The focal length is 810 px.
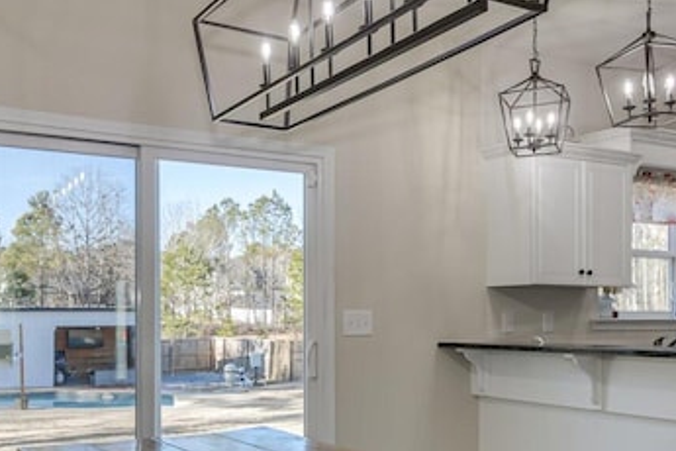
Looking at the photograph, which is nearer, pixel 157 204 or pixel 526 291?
pixel 157 204

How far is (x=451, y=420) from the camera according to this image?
450 centimetres

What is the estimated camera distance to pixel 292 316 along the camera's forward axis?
4144 mm

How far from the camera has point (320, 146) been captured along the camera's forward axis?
13.9ft

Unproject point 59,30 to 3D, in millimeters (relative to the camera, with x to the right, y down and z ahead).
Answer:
(-1229, -857, 3575)

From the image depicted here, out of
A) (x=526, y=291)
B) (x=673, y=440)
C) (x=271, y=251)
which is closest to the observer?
(x=673, y=440)

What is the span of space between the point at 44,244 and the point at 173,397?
934 mm

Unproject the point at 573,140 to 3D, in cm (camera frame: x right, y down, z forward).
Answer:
(145, -52, 512)

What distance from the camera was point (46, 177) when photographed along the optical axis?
359 centimetres

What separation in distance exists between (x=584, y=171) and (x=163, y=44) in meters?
2.48

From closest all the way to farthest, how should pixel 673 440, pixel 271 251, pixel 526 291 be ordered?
pixel 673 440 < pixel 271 251 < pixel 526 291

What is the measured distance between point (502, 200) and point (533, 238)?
0.97ft

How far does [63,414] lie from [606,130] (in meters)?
3.57

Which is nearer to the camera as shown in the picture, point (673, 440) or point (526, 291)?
point (673, 440)

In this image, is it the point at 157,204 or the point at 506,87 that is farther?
the point at 506,87

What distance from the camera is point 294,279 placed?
418cm

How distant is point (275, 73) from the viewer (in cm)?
415

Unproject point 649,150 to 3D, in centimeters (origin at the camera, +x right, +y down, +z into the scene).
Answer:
(192, -46, 513)

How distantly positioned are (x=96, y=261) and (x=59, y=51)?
945 millimetres

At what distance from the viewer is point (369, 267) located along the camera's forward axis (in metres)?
4.33

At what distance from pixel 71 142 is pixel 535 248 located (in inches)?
100

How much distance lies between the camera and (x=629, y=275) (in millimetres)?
4910

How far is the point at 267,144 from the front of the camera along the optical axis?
4.10 metres
